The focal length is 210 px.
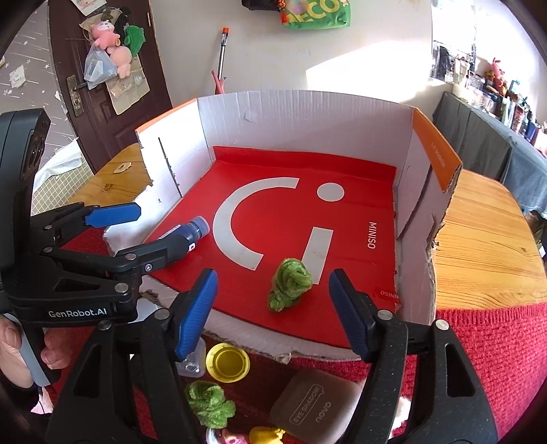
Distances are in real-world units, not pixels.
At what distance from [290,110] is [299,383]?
266 mm

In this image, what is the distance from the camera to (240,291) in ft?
0.543

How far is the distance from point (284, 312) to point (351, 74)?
47.35 inches

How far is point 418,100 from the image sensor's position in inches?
32.62

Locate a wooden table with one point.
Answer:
[485,239]

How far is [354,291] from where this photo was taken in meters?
0.090

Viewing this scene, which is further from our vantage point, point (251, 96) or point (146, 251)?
point (251, 96)

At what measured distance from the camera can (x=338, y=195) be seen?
237 millimetres

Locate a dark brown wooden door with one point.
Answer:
(102, 85)

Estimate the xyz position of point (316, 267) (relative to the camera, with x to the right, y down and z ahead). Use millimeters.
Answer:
(38, 42, 176)

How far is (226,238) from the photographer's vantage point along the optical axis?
0.210 m

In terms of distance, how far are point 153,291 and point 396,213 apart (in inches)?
9.75

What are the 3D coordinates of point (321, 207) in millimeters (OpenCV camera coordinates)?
(54, -11, 228)

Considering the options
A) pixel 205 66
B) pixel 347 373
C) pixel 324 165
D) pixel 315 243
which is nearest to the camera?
pixel 347 373

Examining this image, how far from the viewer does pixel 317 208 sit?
0.747 feet

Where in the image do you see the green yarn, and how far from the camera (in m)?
[290,284], 0.134 m

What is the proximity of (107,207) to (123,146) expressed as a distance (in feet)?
4.420

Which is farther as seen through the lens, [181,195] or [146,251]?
[181,195]

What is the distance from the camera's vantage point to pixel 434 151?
0.114 m

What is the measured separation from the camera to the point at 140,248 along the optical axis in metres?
0.112
